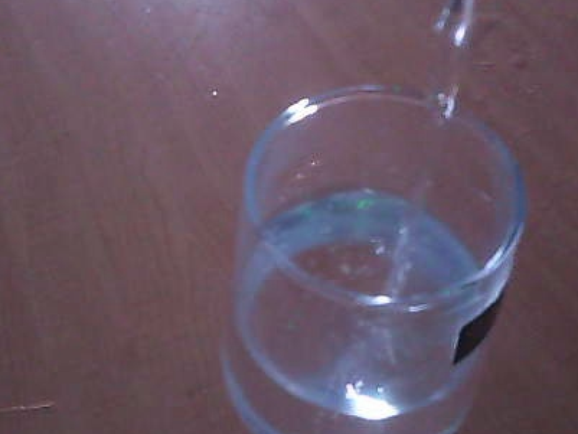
Using depth, how far is point column 92, row 234 from point column 518, row 378, in cm?
26.2

Using depth, how far is point column 376, row 306 from point column 41, row 85, in cm?
42.3

Using depth, how far is point column 255, row 129 from point column 23, row 349, in cm?
20.7

Which one is farther, camera-wise: point column 189, row 6 or point column 518, row 378?
point column 189, row 6

How far away from the viewer does point column 376, row 306 sit, in cm?
12.9

Depth comparison between point column 41, row 85 and point column 92, row 234: which is farther?
point column 41, row 85

